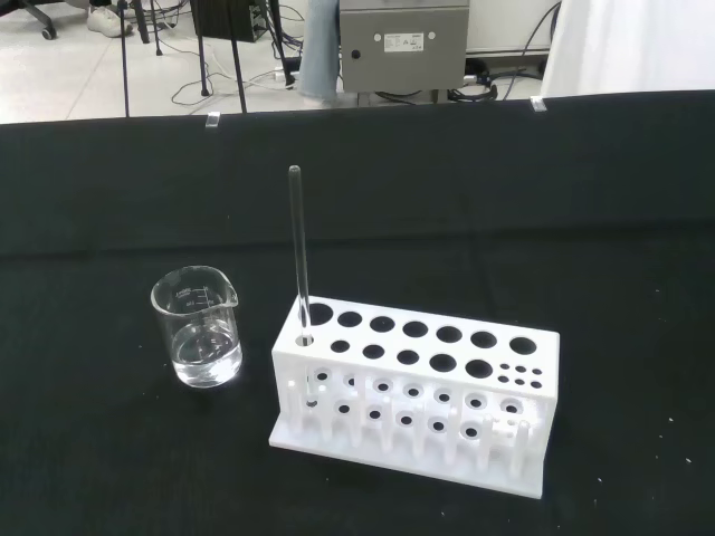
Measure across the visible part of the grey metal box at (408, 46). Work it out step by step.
Actual span ~ 43.3 cm
Edges: (342, 46), (465, 46)
Span in the image = 465 - 342 = 123 px
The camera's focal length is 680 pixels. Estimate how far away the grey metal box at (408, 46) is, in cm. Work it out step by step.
Depth = focal length * actual span / span in the image = 680 * 43.3 / 123 = 239.4 cm
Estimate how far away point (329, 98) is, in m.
2.642
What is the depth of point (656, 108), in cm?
104.0
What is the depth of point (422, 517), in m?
0.539
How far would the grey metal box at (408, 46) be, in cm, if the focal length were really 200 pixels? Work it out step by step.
Depth = focal length * actual span / span in the image = 200 * 43.3 / 123 = 70.4 cm
